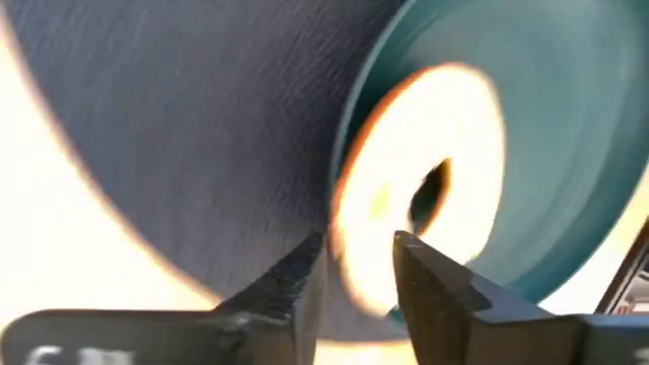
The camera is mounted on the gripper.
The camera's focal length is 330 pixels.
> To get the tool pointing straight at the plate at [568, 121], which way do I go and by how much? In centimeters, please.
14.6 centimeters to the right / 2.3 centimeters up
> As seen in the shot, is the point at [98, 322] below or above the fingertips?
below
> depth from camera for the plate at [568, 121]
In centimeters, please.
roughly 21.2 centimeters
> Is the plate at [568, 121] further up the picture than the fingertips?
yes
